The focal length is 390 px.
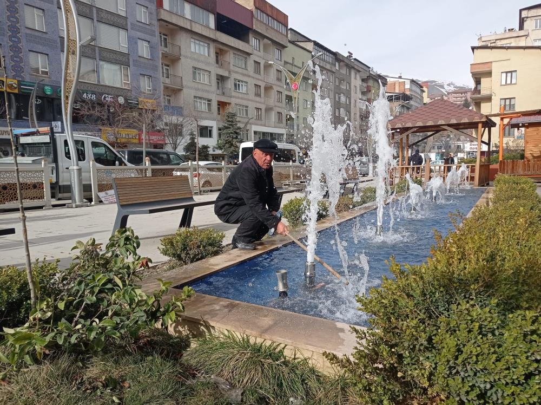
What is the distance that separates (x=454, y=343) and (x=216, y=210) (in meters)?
4.07

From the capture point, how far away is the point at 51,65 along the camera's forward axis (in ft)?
78.8

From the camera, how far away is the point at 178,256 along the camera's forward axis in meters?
4.52

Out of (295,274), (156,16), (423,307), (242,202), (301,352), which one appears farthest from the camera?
(156,16)

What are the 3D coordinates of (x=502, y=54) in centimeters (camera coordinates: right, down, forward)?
(2635, -1682, 4394)

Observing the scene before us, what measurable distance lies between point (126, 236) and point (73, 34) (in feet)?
33.7

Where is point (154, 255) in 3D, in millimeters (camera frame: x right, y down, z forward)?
(-1543, 702, 5141)

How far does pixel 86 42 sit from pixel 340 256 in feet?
30.8

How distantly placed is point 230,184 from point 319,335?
3.21 m

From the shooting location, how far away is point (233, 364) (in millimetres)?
2148

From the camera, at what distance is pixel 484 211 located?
394 cm

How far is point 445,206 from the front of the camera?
10.5 m

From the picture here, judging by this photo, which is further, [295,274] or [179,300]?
[295,274]

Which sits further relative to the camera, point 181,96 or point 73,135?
point 181,96

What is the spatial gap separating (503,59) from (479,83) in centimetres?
393

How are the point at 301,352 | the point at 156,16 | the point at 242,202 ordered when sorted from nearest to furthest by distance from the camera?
the point at 301,352, the point at 242,202, the point at 156,16

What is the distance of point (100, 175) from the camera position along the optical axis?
468 inches

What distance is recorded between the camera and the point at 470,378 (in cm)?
142

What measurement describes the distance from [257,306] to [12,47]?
25930mm

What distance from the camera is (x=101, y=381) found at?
82.0 inches

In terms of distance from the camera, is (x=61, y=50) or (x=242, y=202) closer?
(x=242, y=202)

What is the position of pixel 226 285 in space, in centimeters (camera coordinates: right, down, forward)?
(-43, 80, 373)

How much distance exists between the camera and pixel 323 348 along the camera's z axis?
2107mm
